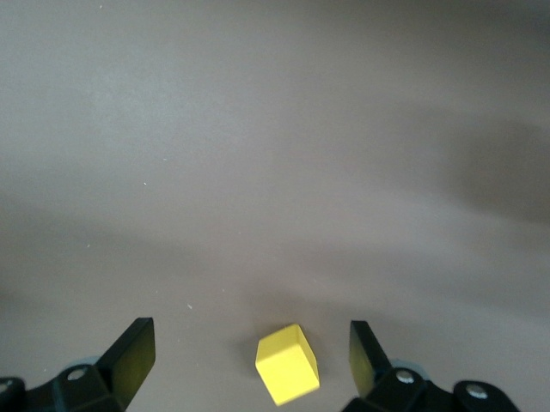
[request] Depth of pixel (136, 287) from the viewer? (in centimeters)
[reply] 37.0 cm
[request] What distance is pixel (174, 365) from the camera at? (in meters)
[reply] 0.378 m
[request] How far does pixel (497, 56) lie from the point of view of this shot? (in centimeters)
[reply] 33.7 cm
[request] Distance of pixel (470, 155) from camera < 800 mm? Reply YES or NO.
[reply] YES
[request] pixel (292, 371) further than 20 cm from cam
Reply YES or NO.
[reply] YES
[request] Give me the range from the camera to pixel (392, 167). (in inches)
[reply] 13.8 in
